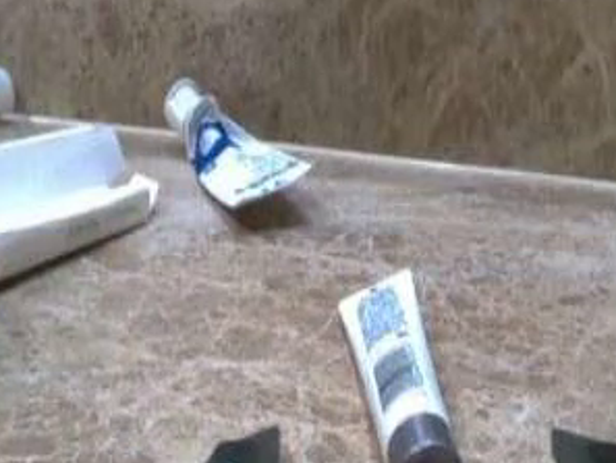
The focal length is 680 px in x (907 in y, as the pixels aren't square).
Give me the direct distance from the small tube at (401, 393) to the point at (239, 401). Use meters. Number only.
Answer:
0.063
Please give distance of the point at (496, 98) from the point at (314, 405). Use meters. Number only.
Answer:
0.280
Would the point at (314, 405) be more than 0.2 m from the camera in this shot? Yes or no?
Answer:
yes
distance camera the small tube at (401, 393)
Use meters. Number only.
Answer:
0.220
